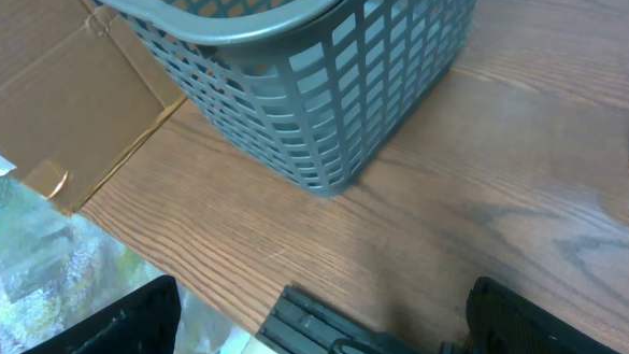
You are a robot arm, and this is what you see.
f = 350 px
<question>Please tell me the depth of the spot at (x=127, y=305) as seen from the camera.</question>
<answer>about 76 mm</answer>
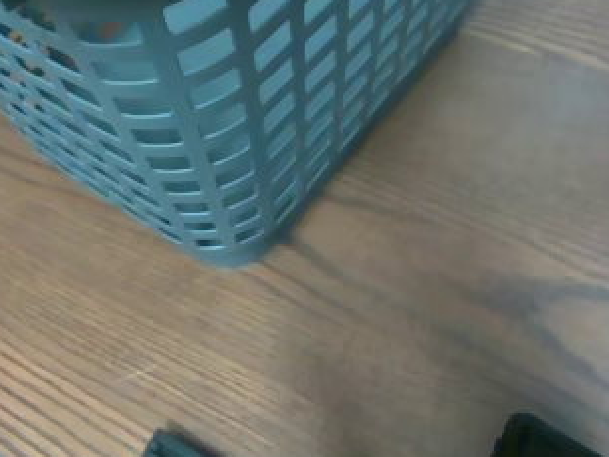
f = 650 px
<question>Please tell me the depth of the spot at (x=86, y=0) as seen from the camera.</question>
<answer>about 208 mm</answer>
